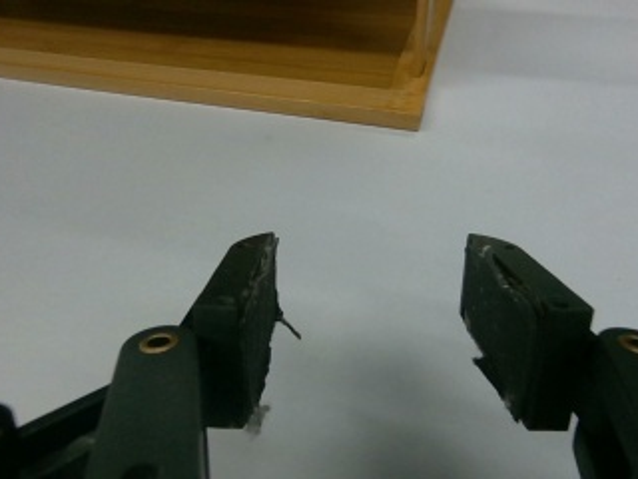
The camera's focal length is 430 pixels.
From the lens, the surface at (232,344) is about 3 in away.
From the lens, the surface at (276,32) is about 11 in away.
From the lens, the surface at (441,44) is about 11 in away.
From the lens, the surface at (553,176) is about 7 in away.
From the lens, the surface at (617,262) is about 6 in away.
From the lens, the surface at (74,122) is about 10 in away.
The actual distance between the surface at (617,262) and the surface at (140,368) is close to 7 in.
